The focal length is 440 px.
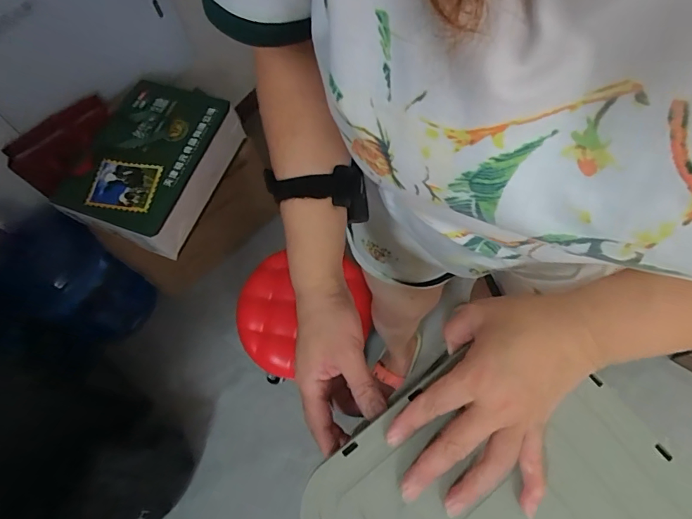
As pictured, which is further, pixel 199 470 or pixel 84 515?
pixel 199 470

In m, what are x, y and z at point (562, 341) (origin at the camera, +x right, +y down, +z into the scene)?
(0.139, 0.052, 0.289)

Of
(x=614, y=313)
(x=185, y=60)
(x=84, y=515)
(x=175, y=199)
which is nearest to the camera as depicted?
(x=614, y=313)

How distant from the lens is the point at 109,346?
1.148 metres

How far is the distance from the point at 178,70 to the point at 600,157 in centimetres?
116.9

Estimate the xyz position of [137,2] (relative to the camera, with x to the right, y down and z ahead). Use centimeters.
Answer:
(-48.3, -59.5, 98.4)

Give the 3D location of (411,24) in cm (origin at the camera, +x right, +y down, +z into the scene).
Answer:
(2.7, -9.9, 18.2)

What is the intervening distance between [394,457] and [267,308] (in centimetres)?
77.9

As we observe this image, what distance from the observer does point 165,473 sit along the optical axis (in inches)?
44.20

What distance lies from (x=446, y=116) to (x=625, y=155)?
0.073 metres

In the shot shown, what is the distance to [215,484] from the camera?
1.136m

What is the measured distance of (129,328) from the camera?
3.946 ft

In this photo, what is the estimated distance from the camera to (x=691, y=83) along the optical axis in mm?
148

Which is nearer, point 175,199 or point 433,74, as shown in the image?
point 433,74

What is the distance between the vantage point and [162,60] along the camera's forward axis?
108.2 cm

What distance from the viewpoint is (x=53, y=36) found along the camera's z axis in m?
0.882

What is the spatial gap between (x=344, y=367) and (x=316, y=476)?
0.261ft

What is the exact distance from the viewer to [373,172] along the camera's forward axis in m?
0.251

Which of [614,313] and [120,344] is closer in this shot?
[614,313]

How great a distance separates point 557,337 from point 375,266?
327 mm

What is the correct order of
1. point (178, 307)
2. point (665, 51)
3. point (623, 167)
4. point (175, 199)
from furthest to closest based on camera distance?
point (178, 307) > point (175, 199) > point (623, 167) > point (665, 51)

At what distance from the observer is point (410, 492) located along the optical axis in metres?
0.309

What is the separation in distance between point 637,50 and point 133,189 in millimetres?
940
